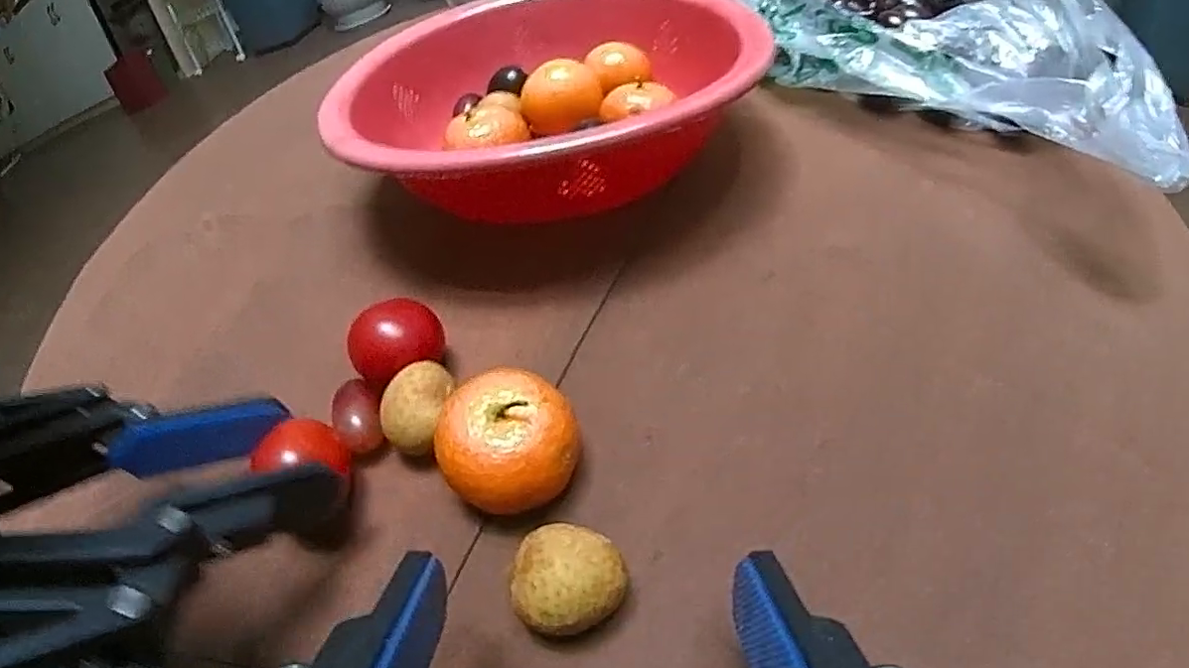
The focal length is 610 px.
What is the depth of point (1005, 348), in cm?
17.1
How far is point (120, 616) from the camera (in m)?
0.085
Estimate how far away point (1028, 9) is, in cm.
19.3
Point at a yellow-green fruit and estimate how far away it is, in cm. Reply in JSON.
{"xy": [569, 573], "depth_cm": 13.2}
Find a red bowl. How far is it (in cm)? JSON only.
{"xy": [386, 111], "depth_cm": 25.3}
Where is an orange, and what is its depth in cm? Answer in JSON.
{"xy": [509, 443], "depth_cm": 14.8}
